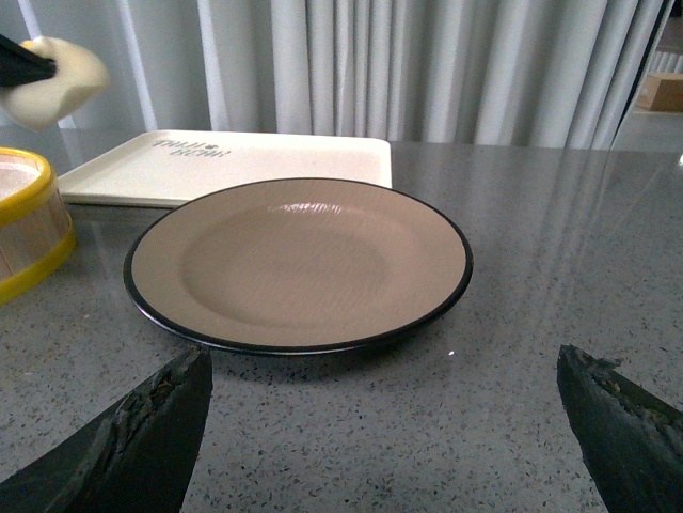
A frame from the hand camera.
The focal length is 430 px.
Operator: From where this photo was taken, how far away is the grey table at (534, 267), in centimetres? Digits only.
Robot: 36.4
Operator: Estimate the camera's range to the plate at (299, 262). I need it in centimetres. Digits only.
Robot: 33.1
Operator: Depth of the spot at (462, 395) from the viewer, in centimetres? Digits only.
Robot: 23.8
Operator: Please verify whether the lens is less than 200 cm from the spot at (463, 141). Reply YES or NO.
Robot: YES
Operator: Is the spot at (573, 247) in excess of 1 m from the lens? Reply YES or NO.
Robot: NO
